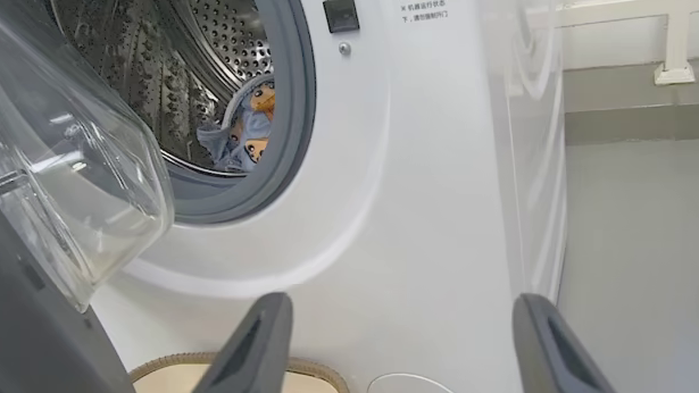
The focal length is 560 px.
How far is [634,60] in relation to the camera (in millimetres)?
1076

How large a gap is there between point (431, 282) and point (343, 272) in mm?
76

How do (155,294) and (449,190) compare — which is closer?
(449,190)

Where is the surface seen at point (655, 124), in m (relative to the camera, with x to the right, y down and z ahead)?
(0.554, -0.130, 0.966)

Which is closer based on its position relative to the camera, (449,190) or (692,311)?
(449,190)

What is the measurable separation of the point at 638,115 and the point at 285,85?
0.803 meters

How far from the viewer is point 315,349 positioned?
1.747 feet

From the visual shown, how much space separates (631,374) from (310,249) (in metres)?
0.388

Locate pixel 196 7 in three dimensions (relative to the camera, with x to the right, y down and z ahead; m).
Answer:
(-0.194, -0.241, 0.725)

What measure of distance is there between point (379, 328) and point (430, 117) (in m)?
0.212

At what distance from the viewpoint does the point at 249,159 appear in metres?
0.550

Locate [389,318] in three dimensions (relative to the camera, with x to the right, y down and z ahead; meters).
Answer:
(0.035, 0.106, 0.472)

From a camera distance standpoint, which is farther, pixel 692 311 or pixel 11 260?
pixel 692 311

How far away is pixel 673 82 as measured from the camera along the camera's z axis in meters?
1.001

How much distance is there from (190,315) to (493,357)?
314mm

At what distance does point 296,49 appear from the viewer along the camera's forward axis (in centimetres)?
38.6

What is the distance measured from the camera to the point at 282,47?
0.386 m

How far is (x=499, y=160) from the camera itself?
36.4 centimetres

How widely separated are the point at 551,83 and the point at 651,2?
53.9 centimetres

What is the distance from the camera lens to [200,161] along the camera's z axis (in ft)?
1.980

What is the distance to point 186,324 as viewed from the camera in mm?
594

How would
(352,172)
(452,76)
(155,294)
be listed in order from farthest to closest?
(155,294), (352,172), (452,76)

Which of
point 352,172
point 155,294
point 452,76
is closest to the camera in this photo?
point 452,76
